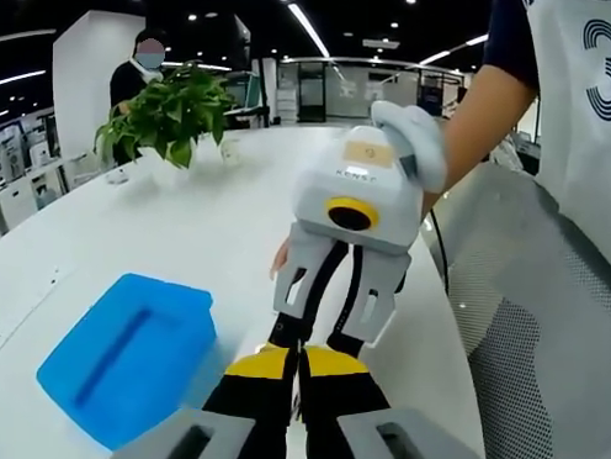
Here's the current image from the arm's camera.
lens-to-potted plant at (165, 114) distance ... 0.495m
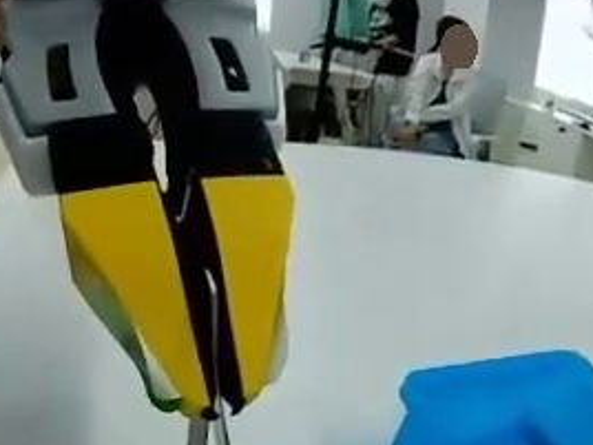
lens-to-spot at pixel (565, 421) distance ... 0.210m
